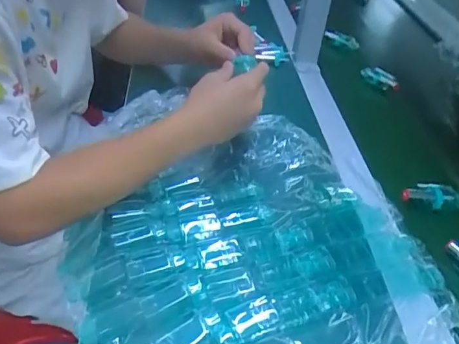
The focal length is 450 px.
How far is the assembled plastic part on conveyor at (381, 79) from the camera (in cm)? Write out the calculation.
Opposite edges: (361, 69), (398, 88)
Real span ~ 7.4 cm
Apparent span = sqrt((398 - 361)**2 + (88 - 69)**2) = 42 px
Depth = focal length * real span / apparent span = 450 * 7.4 / 42 = 79.3 cm
